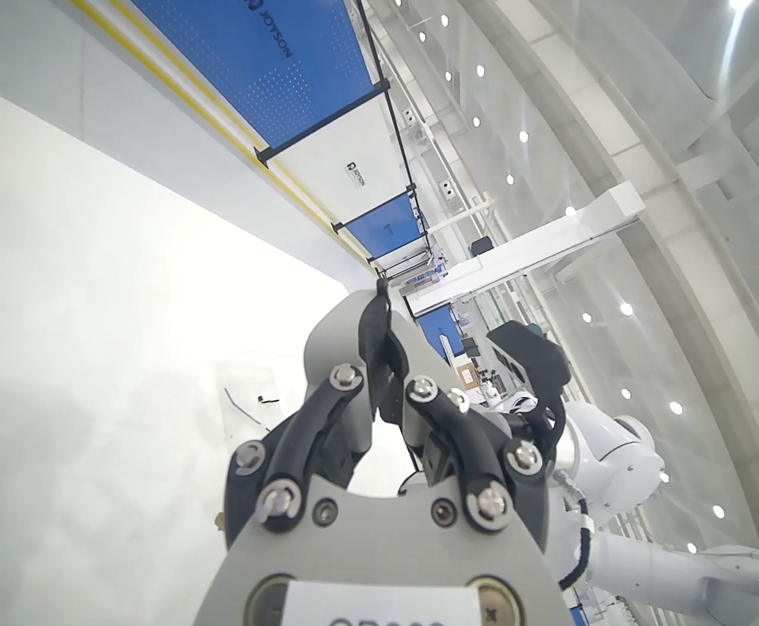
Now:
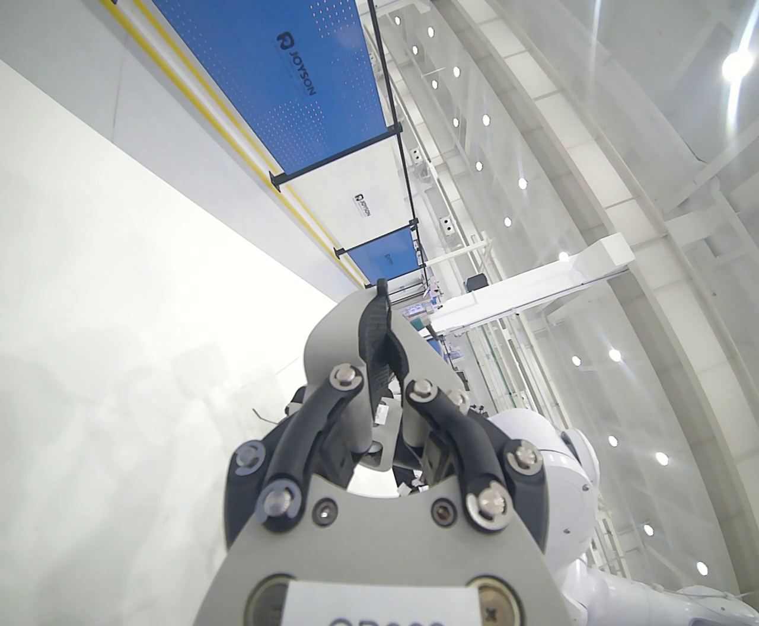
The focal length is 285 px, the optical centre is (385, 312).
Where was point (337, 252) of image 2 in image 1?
[334, 227]
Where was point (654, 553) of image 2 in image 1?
[670, 499]
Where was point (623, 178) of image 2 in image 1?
[629, 122]
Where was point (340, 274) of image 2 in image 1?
[340, 249]
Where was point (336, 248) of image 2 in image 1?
[333, 222]
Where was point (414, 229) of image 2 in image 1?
[412, 196]
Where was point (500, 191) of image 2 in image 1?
[500, 146]
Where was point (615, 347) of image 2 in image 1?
[626, 300]
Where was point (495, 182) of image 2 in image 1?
[494, 137]
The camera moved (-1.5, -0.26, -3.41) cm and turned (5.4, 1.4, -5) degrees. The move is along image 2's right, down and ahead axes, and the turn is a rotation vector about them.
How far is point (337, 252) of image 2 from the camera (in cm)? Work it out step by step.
Match in image 1: (334, 227)
Lens distortion: small
Without the rotation = (334, 227) rotated by (-5.4, -1.4, 5) degrees = (334, 251)
Disparity in x = 334 - 337 = -3 px, too small to triangulate
Depth ≈ 348.8 cm
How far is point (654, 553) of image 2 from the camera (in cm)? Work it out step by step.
Match in image 1: (670, 499)
Lens distortion: too large to triangulate
Depth ≈ 392.6 cm
